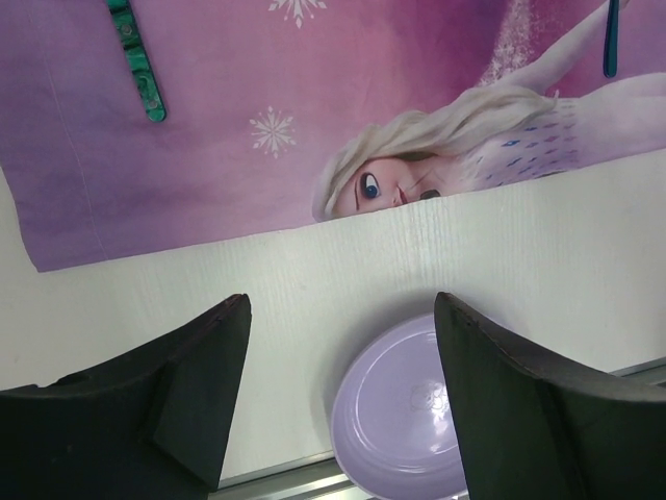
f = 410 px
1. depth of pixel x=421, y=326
0.351 m.
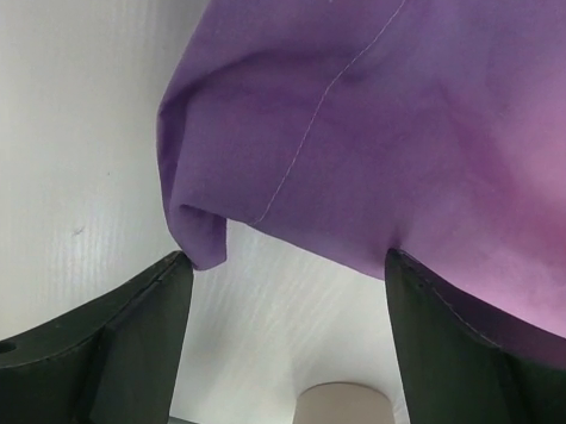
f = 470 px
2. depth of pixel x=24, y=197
0.209 m.
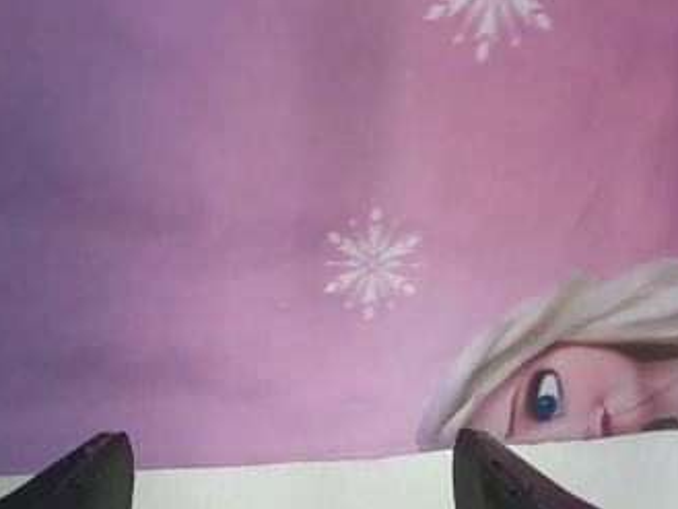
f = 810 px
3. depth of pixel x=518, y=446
0.304 m.
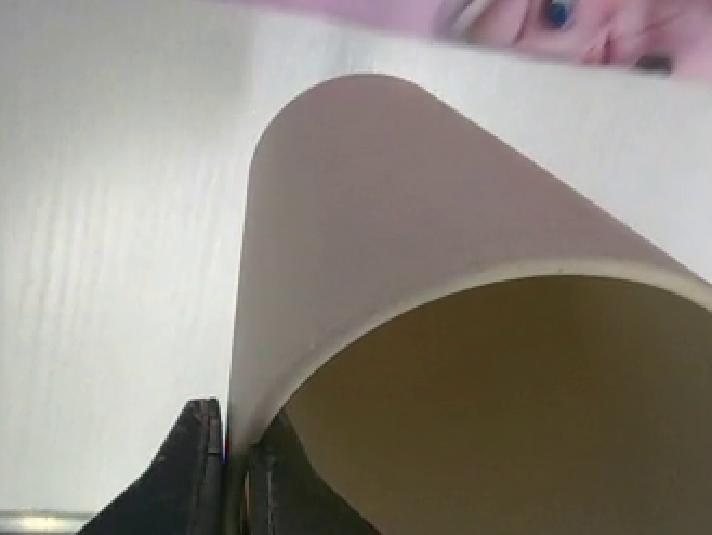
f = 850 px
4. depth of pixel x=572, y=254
0.110 m.
